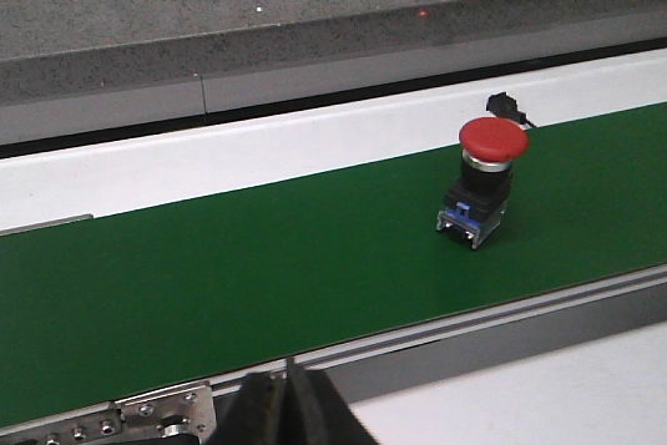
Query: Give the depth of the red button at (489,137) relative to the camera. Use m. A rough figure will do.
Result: 0.36 metres
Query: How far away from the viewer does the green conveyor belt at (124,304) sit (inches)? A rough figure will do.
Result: 15 inches
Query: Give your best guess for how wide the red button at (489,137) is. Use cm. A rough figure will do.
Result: 4 centimetres
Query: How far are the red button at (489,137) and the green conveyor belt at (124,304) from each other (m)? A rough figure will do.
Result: 0.24 metres
